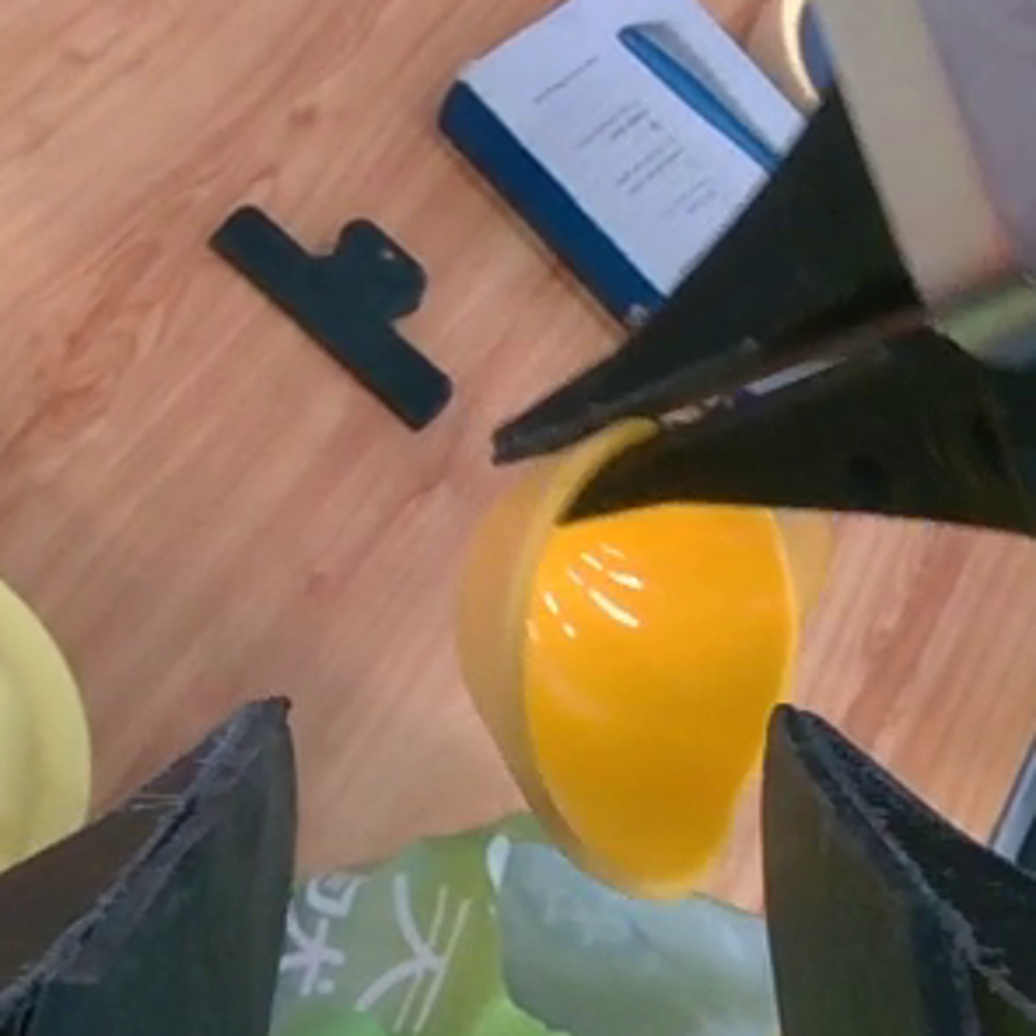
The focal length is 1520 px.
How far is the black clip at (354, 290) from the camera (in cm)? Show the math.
Physical span ≈ 4.6 cm
Edges: (311, 338), (396, 245)
Apparent span = √((396 - 311)² + (338 - 245)²) = 126 px
Depth = focal length × physical span / apparent span = 1520 × 4.6 / 126 = 55.5 cm
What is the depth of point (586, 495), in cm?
22.2
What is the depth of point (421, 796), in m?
0.504
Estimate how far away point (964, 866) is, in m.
0.103
